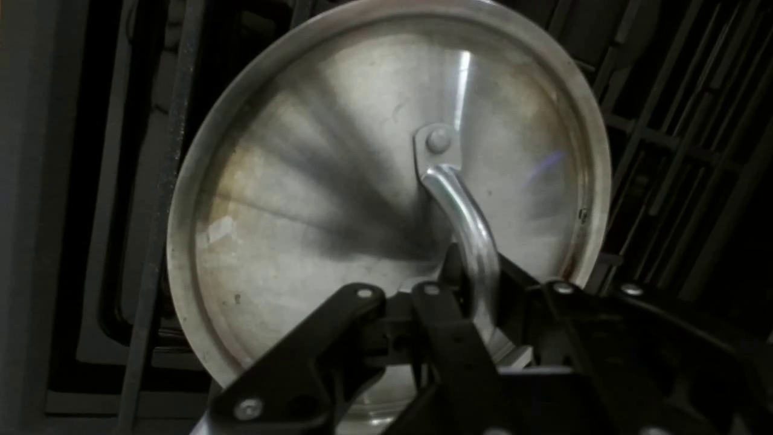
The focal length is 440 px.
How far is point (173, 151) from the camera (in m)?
0.24
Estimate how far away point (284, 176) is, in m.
0.17
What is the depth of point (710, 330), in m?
0.11
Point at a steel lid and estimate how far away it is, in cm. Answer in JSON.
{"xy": [289, 181], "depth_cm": 16.5}
